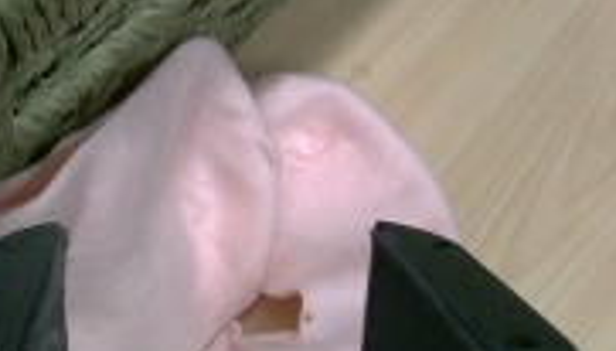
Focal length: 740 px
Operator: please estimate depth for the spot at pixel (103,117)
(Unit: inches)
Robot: About 6.4in
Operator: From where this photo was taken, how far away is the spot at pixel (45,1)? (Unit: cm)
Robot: About 10.0cm
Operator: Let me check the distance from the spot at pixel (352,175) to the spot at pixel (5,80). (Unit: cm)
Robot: About 13.7cm
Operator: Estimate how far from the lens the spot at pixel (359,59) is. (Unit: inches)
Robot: About 10.3in
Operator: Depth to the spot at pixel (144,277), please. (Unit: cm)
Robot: About 17.8cm
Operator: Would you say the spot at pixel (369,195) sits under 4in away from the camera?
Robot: No
